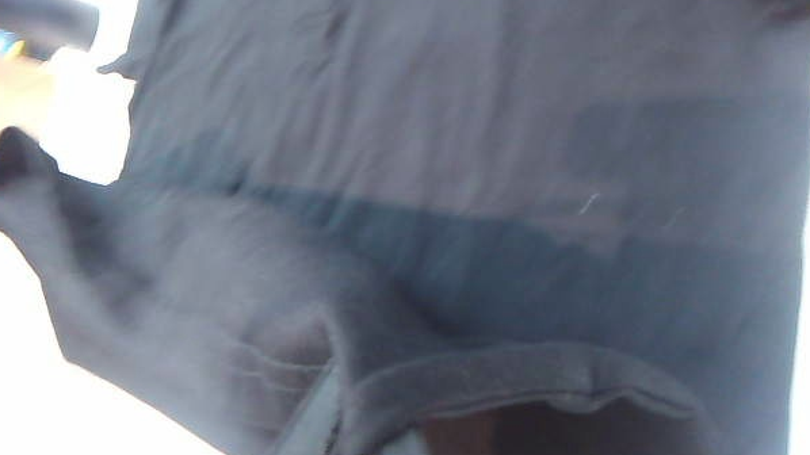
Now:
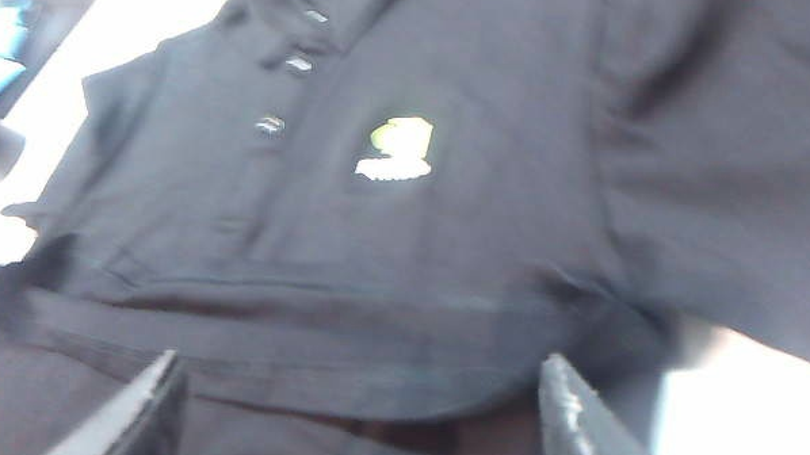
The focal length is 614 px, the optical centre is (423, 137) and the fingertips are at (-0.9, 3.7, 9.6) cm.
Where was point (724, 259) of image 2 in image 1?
out of view
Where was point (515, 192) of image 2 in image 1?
out of view
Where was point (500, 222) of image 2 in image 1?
out of view
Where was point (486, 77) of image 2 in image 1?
out of view
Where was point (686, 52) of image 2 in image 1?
out of view
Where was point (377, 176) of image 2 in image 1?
out of view
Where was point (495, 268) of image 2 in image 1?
out of view
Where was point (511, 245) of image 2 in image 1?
out of view
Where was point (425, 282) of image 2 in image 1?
[524, 16]
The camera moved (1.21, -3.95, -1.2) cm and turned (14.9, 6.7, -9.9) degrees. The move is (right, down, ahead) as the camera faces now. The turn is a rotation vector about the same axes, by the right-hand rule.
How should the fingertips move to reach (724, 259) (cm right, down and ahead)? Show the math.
Match in image 1: out of view, so can't triangulate
Depth by eye ≈ 20.2 cm
Right of the camera = (x - centre x) * depth / focal length = (724 - 423) * 20.2 / 614 = 9.9 cm
Down from the camera = (y - centre y) * depth / focal length = (259 - 137) * 20.2 / 614 = 4.0 cm
From the fingertips = (right, down, depth) - fingertips = (9.9, 4.0, 20.2) - (-0.9, 3.7, 9.6) = (10.8, 0.3, 10.6) cm
Between the fingers? no
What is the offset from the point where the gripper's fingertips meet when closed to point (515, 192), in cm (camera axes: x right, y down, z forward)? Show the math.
Match in image 1: out of view, so can't triangulate
Depth by eye ≈ 26.1 cm
Right of the camera = (x - centre x) * depth / focal length = (515 - 423) * 26.1 / 614 = 3.9 cm
Down from the camera = (y - centre y) * depth / focal length = (192 - 137) * 26.1 / 614 = 2.3 cm
From the fingertips = (right, down, depth) - fingertips = (3.9, 2.3, 26.1) - (-0.9, 3.7, 9.6) = (4.8, -1.4, 16.5) cm
Between the fingers? no
